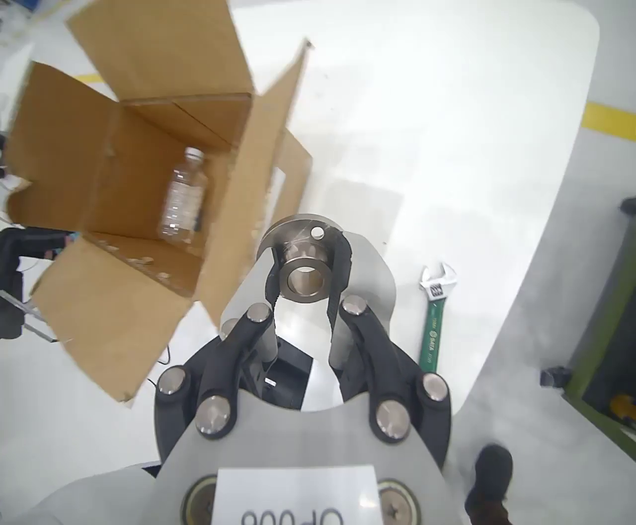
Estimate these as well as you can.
Comparing pixel 48,295 and pixel 226,160, the smaller distance from the camera belongs to pixel 48,295.
In camera coordinates, pixel 560,348 has a depth of 69 centimeters.
Subtracting the depth of pixel 233,84 from that of pixel 435,24 gives 7 centimeters.
The depth at pixel 384,26 is 35 centimeters.
